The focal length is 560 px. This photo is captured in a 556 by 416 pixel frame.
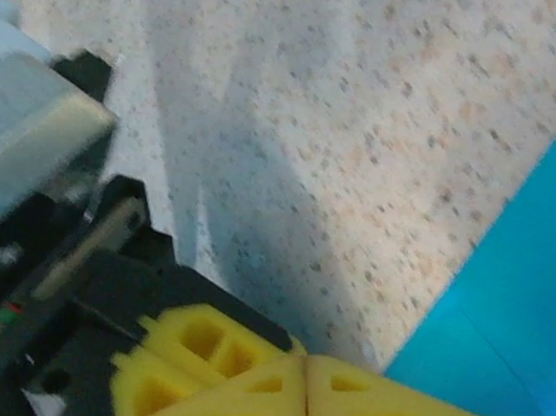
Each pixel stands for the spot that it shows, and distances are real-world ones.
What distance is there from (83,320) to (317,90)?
0.316ft

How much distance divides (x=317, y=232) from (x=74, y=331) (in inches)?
2.89

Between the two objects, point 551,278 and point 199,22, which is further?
point 199,22

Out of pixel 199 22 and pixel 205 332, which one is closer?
pixel 205 332

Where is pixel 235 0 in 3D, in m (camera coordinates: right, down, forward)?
(-0.017, -0.082, 0.216)

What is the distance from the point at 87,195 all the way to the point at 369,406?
0.078 m

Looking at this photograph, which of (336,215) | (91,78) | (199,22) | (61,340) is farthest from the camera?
(199,22)

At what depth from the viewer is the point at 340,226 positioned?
0.165 m

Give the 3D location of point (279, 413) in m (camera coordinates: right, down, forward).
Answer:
(0.000, 0.026, 0.073)

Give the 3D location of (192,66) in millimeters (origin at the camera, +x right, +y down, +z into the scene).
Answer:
(-36, -60, 235)

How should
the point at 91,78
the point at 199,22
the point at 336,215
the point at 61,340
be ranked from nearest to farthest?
the point at 91,78, the point at 61,340, the point at 336,215, the point at 199,22

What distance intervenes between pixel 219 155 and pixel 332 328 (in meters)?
0.084

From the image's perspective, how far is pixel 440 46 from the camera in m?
0.143

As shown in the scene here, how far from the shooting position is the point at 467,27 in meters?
0.138

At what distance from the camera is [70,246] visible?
0.528 feet

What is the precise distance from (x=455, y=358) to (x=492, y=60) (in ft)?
0.237

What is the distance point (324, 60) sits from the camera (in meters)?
0.176

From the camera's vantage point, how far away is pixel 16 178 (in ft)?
0.293

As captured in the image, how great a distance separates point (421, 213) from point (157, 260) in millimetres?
90

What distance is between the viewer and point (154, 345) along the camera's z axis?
0.137 meters

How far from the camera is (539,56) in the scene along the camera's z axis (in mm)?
123

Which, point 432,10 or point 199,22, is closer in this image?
point 432,10

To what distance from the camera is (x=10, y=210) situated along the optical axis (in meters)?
0.089
